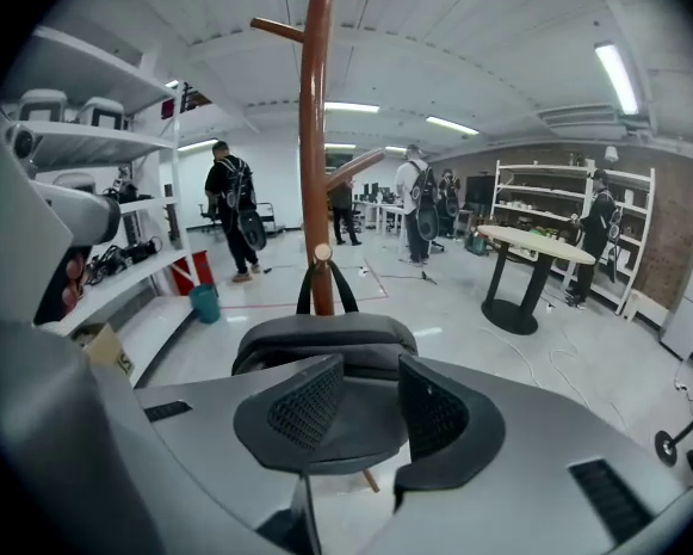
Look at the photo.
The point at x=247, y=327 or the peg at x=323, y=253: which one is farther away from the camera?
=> Looks like the point at x=247, y=327.
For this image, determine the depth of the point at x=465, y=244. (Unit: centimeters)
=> The depth is 298.8 centimeters.
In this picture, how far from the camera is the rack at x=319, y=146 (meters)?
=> I'd say 0.178 meters.
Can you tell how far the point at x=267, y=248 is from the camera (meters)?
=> 3.168 meters, roughly.
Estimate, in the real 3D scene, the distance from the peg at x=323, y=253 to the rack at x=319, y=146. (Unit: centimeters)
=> Looks like 12.8 centimeters.
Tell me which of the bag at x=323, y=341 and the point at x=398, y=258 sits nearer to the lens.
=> That would be the bag at x=323, y=341.
